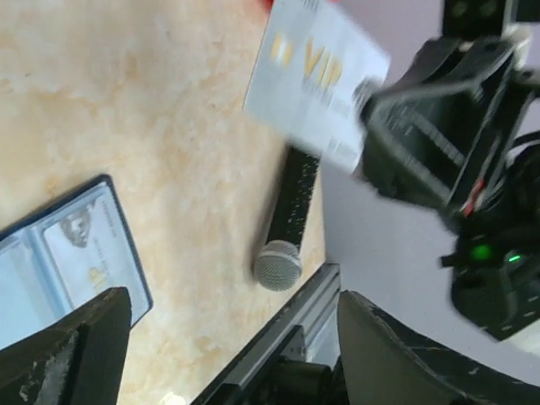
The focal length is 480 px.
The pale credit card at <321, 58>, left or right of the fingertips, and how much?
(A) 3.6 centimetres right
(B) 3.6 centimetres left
(A)
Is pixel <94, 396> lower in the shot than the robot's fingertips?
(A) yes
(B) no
(A)
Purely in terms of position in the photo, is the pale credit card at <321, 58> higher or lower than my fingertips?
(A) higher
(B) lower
(A)
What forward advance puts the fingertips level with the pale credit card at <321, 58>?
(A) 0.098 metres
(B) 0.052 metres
(A)
